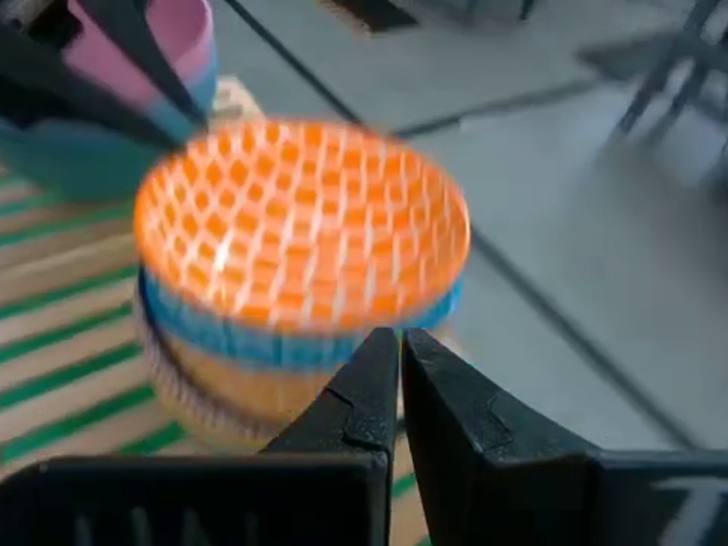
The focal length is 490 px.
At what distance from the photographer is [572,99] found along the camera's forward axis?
2.675 meters

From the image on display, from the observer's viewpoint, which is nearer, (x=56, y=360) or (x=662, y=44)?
(x=56, y=360)

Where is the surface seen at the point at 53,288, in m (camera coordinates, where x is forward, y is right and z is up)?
(0.285, -0.179, -0.009)

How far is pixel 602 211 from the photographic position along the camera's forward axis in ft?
6.897

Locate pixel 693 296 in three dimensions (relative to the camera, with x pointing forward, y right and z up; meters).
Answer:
(1.862, 1.241, -0.088)

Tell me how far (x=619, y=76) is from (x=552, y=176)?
1.277 meters

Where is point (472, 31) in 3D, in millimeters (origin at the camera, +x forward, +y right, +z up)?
(2980, 650, 1452)

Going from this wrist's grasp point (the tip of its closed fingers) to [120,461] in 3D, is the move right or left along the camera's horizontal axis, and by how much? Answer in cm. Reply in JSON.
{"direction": "left", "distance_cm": 2.8}

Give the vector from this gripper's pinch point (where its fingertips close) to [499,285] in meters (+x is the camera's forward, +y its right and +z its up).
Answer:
(1.610, 0.458, -0.025)

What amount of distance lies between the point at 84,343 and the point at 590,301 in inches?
69.44

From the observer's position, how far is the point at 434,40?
282.6 centimetres

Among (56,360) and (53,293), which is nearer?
(56,360)

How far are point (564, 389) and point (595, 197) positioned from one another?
1024 millimetres

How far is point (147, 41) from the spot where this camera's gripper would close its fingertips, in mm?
151

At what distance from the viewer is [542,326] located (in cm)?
163.1

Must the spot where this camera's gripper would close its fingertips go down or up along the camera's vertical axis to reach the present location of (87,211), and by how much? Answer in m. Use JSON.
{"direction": "up", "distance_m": 0.059}

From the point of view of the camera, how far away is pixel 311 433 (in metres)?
0.063

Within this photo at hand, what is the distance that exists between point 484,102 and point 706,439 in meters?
1.736

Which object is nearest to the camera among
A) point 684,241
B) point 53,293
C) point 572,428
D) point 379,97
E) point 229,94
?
point 53,293

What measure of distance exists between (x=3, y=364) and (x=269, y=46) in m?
2.536

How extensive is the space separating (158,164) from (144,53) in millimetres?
113

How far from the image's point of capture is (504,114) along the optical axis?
246.1cm

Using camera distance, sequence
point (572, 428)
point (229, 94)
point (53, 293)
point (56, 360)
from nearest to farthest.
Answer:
point (56, 360) → point (53, 293) → point (229, 94) → point (572, 428)

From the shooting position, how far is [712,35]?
2.233 meters

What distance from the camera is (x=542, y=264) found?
6.002ft

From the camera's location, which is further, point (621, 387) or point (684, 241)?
point (684, 241)

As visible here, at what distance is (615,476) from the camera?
37mm
